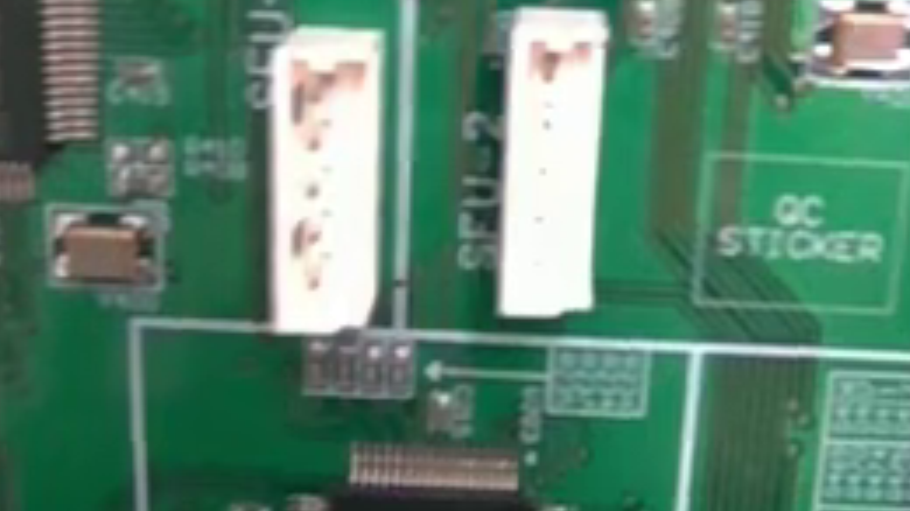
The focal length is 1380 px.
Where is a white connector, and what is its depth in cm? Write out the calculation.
Position in the image: (554, 96)
Edge pixels: (542, 315), (559, 11)
Span in pixels = sqrt((559 - 542)^2 + (315 - 11)^2) = 304 px
Actual span: about 1.3 cm
Distance from the camera = focal length * actual span / span in pixels = 1380 * 1.3 / 304 = 5.9 cm
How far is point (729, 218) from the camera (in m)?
0.063
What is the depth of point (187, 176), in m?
0.062
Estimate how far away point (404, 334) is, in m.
0.064
